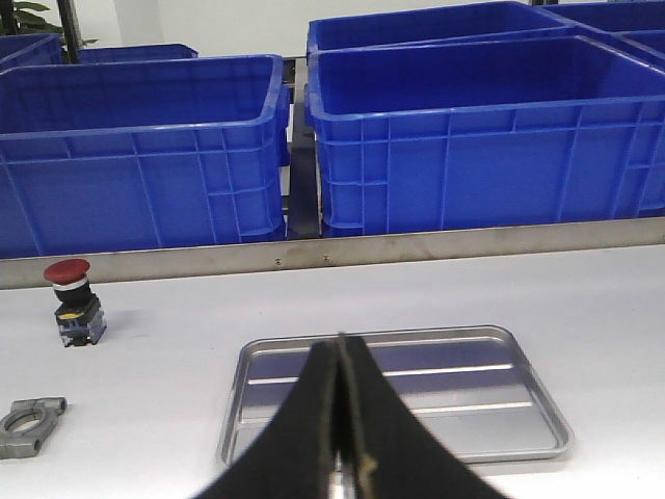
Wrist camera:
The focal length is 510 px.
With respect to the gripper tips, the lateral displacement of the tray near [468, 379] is 10.6 cm to the right.
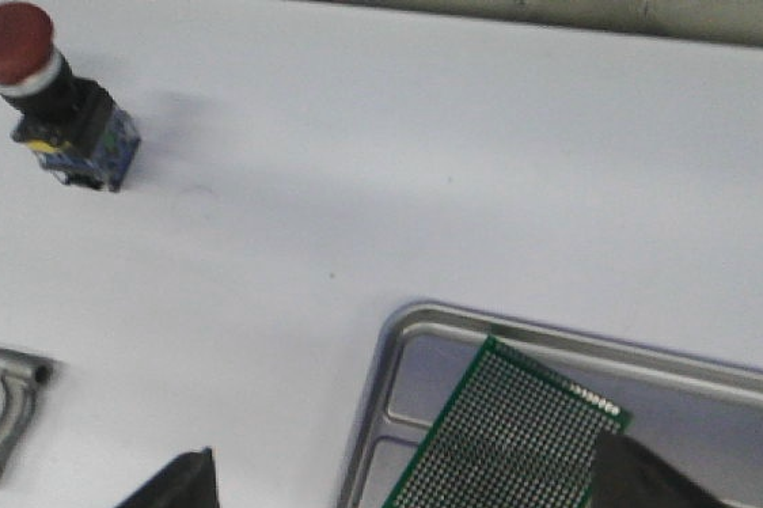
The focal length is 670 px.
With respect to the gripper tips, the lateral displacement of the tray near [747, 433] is 12.3 cm to the right.
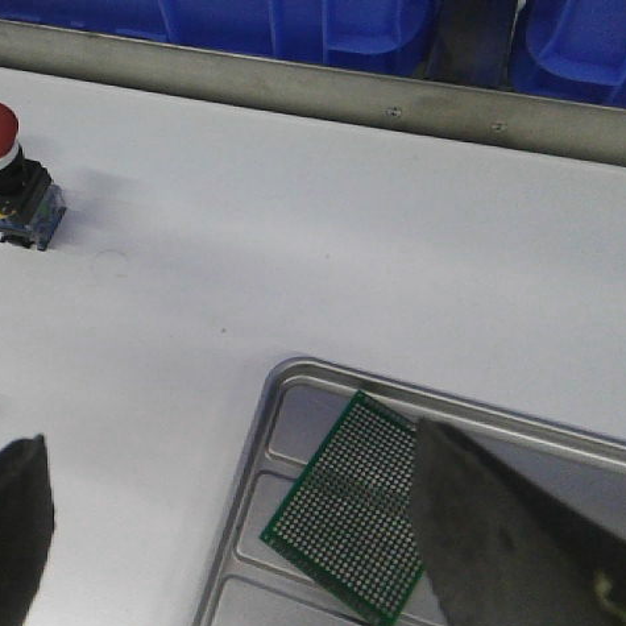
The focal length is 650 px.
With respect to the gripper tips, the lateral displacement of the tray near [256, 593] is 1.1 cm to the right.
